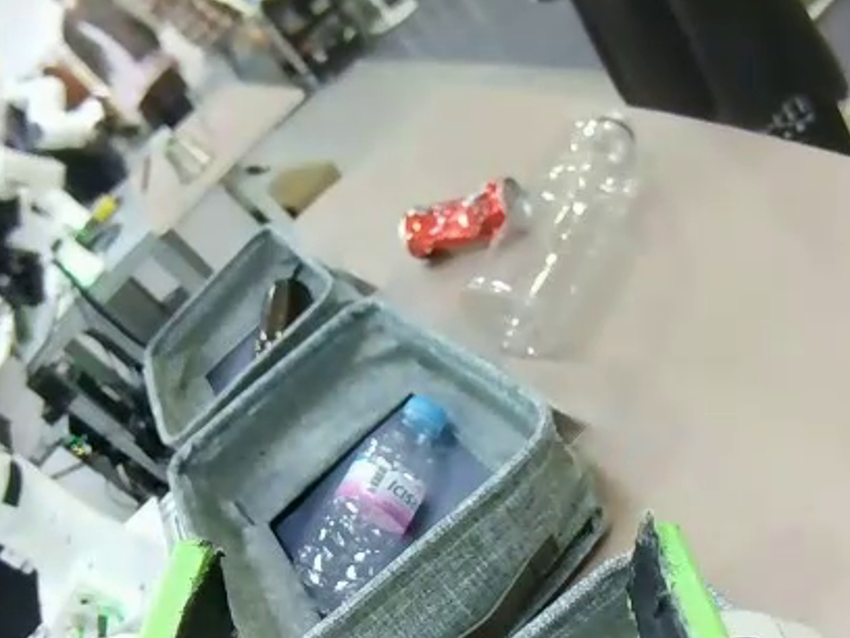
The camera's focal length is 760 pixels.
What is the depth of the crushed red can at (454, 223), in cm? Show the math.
Physical size ~ 12.6 cm
Endpoints: (405, 241), (524, 199)
Size in the image = sqrt((524 - 405)**2 + (241 - 199)**2) = 126 px
Distance = focal length * physical size / size in the image = 760 * 12.6 / 126 = 76.0 cm
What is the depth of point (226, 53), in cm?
440.6
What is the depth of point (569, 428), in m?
0.508
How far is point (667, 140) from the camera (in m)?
0.644
